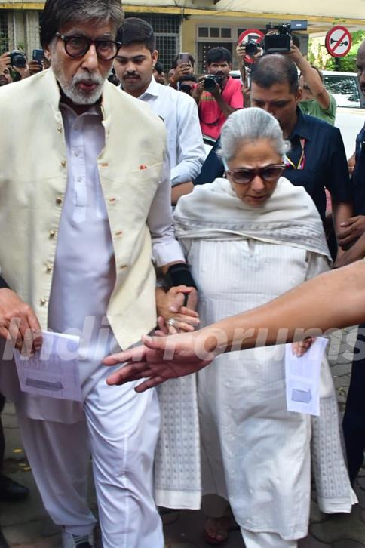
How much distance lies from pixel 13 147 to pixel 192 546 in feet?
5.97

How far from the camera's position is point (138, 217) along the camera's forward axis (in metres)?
2.40

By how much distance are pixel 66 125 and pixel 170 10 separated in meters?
15.1

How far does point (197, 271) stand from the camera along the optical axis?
2.68 meters

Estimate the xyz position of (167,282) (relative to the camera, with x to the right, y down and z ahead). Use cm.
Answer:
(-6, 3, 259)

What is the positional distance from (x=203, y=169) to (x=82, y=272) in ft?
3.58

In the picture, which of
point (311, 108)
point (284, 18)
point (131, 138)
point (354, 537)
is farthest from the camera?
point (284, 18)

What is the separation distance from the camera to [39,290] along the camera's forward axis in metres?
2.28

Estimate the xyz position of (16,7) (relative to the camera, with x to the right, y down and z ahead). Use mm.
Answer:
(-3773, -6023, 14980)

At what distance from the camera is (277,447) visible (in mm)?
2520

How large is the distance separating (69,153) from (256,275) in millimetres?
836

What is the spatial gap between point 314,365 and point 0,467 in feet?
4.82

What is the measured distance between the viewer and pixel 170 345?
1.70m

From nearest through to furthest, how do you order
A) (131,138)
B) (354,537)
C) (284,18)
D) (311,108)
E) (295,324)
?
(295,324)
(131,138)
(354,537)
(311,108)
(284,18)

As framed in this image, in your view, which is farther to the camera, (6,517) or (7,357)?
(6,517)

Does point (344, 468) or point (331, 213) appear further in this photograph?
point (331, 213)

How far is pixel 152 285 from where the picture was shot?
2502 millimetres

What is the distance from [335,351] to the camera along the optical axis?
4.97 metres

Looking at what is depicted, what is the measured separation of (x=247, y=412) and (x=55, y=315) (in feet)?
2.63

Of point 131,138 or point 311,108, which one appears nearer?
point 131,138

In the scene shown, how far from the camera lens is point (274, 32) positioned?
14.5 ft

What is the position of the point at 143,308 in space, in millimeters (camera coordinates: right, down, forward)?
(-138, 121, 2416)

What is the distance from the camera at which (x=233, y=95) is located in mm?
5952
